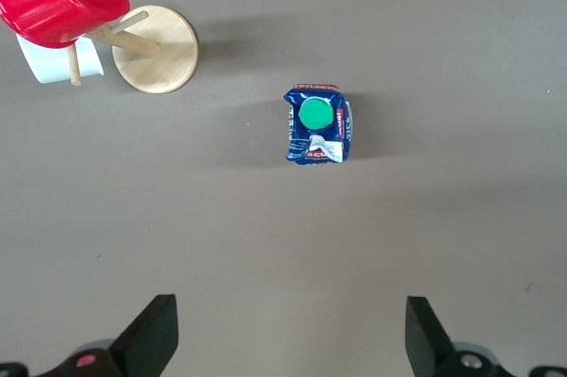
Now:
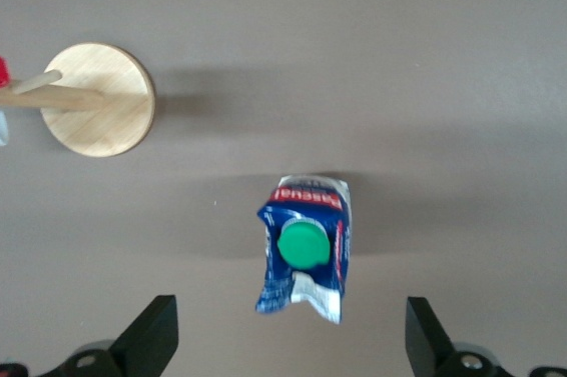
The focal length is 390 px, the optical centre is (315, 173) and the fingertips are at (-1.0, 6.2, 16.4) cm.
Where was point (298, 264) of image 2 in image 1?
[313, 127]
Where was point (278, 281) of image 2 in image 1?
[300, 139]
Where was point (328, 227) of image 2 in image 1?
[331, 102]
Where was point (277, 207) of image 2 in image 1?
[297, 92]
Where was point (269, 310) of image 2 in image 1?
[296, 159]
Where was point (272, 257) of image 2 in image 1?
[295, 125]
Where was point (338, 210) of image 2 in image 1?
[338, 93]
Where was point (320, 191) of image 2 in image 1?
[325, 85]
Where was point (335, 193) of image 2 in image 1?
[336, 88]
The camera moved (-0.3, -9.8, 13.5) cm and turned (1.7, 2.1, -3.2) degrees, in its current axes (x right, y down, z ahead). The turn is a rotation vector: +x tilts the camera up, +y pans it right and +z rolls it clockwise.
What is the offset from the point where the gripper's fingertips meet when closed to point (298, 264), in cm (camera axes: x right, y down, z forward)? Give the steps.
Same point in image 1: (313, 127)
Lens distortion: small
With the camera's turn undone = (313, 127) rotated by (-1.7, -2.1, 3.2) degrees = (301, 138)
Shift in y = 138 − 264 = -126 px
Pixels from centre = 138 − 173 = -35 px
Depth = (focal length × move down − pixels from centre × move ahead) ÷ shift = (390 × (-9.8) − (-35) × 13.5) ÷ (-126) = (-3822 − (-472.5)) ÷ (-126) = -3349.5 ÷ (-126) = 26.6 cm
Right of the camera = (x − centre x) × depth ÷ focal length = (298 − 315) × 26.6 ÷ 390 = -1.2 cm
Down from the camera = (y − centre y) × depth ÷ focal length = (264 − 173) × 26.6 ÷ 390 = 6.2 cm
From the fingertips = (right, down, depth) − fingertips = (-1.2, 6.2, 26.6) − (-1.0, 6.2, 16.4) = (-0.2, 0.0, 10.2) cm
If I closed now, would that point be between the fingertips? no
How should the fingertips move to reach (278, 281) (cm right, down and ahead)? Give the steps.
Same point in image 1: (300, 139)
Lens distortion: small
With the camera's turn undone = (300, 139) rotated by (-1.7, -2.1, 3.2) degrees = (287, 149)
Shift in y = 149 − 281 = -132 px
Pixels from centre = 149 − 173 = -24 px
Depth = (focal length × move down − pixels from centre × move ahead) ÷ shift = (390 × (-9.8) − (-24) × 13.5) ÷ (-132) = (-3822 − (-324)) ÷ (-132) = -3498 ÷ (-132) = 26.5 cm
Right of the camera = (x − centre x) × depth ÷ focal length = (278 − 315) × 26.5 ÷ 390 = -2.5 cm
Down from the camera = (y − centre y) × depth ÷ focal length = (281 − 173) × 26.5 ÷ 390 = 7.3 cm
From the fingertips = (right, down, depth) − fingertips = (-2.5, 7.3, 26.5) − (-1.0, 6.2, 16.4) = (-1.5, 1.1, 10.1) cm
If I closed now, would that point be between the fingertips? no
